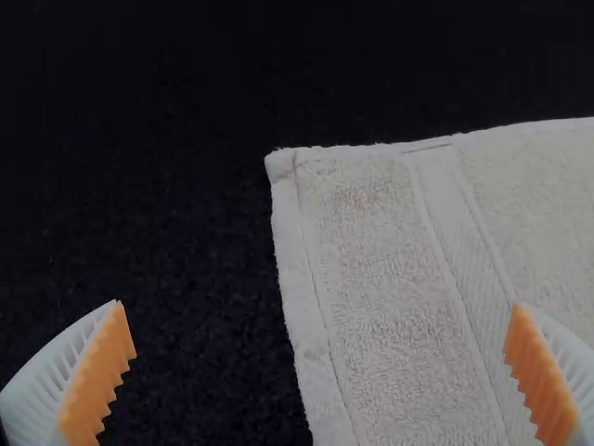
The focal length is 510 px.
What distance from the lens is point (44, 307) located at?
18.0 cm

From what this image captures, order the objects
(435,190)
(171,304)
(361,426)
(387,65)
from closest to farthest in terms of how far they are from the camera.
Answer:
(361,426) → (171,304) → (435,190) → (387,65)

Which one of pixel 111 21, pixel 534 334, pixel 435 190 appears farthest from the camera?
pixel 111 21

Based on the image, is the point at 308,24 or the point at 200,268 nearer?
the point at 200,268

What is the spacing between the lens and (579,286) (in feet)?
0.635

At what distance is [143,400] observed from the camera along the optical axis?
16.4cm

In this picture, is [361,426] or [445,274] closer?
[361,426]

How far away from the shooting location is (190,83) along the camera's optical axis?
24.7cm

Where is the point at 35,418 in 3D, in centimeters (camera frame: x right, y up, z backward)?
(-5.7, -3.7, -7.8)

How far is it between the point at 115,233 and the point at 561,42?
0.967 ft

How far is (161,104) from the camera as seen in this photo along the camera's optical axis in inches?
9.38

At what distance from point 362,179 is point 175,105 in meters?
0.101

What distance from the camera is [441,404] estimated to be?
168 millimetres

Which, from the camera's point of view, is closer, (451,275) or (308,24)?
(451,275)

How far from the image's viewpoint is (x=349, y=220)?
205mm

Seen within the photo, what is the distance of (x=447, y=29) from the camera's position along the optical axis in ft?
0.923

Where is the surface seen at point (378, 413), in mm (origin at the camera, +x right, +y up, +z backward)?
(19, -62, -166)

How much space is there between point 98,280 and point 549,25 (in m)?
0.319

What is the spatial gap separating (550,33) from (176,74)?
0.243 m

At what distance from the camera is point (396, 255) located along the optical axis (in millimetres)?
199

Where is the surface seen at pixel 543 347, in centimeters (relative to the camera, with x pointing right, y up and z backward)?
(4.9, -2.6, -10.3)

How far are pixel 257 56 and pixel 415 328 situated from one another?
0.166 metres

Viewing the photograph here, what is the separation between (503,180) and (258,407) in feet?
0.474
